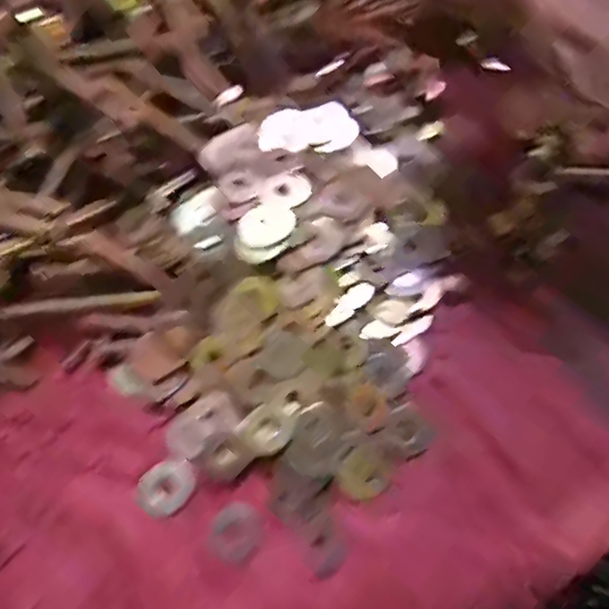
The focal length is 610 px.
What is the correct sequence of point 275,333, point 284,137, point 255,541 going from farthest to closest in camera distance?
1. point 284,137
2. point 275,333
3. point 255,541

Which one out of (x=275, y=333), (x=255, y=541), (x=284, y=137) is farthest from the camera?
(x=284, y=137)

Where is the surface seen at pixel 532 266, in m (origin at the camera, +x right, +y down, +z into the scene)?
(0.132, -0.022, 0.354)

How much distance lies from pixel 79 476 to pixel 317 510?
0.121 metres

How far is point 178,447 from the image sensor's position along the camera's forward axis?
1.010ft

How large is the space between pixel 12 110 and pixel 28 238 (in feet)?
0.223

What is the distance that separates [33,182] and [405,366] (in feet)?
0.728

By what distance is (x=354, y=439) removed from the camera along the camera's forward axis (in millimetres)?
310

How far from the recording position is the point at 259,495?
29.7 centimetres

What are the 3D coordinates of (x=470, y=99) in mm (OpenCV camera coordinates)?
(102, -126, 376)

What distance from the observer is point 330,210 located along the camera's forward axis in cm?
33.7

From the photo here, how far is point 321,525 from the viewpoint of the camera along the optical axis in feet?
0.963

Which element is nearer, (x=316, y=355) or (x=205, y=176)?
(x=316, y=355)

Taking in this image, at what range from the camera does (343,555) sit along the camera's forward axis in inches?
11.42

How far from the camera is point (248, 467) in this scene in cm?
30.2

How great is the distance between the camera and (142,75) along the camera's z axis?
33.8cm

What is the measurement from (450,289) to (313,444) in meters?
0.115

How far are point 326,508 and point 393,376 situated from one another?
7.5cm

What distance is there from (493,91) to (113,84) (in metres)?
0.221

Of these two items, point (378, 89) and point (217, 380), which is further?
point (378, 89)

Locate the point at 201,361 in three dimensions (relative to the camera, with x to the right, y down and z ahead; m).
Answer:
(-0.055, 0.030, 0.324)

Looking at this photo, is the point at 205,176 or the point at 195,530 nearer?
the point at 195,530

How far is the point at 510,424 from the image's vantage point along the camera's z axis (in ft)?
1.034
